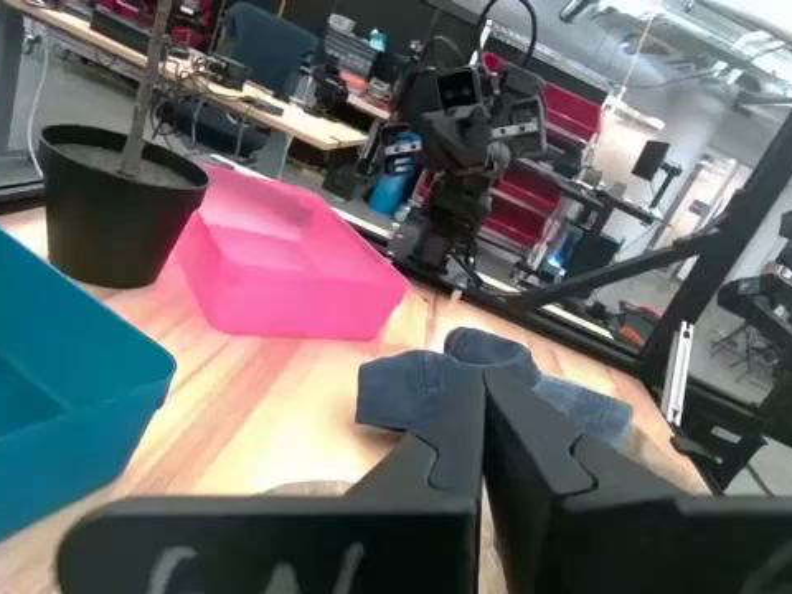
What distance along the pointing axis separates the jaws from the pink bin @ 287,274?
A: 12.6 inches
B: 18.2 inches
A
what sideways move puts the gripper in line with the pink bin @ 287,274?
A: 5.1 inches left
B: 5.1 inches right
A
